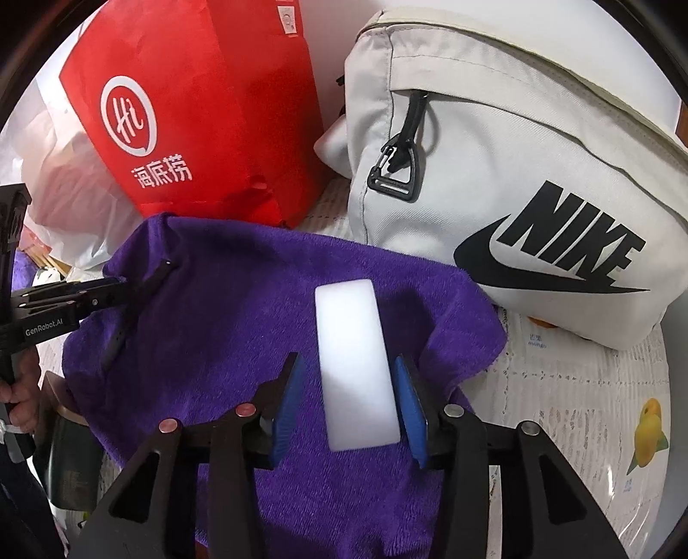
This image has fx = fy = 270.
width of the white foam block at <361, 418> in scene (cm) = 2.9
